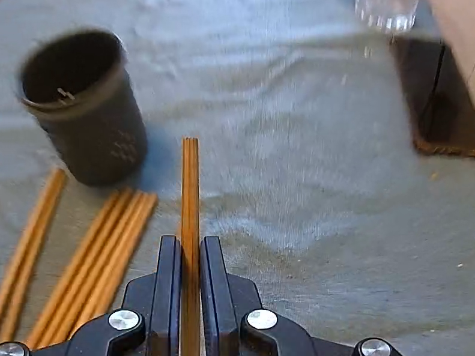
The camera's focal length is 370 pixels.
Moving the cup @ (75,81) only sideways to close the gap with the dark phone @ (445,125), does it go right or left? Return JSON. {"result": "right"}
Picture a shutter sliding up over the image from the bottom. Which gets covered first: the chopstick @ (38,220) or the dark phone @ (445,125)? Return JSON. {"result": "the chopstick"}
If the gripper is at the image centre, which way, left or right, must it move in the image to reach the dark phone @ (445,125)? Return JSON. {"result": "right"}
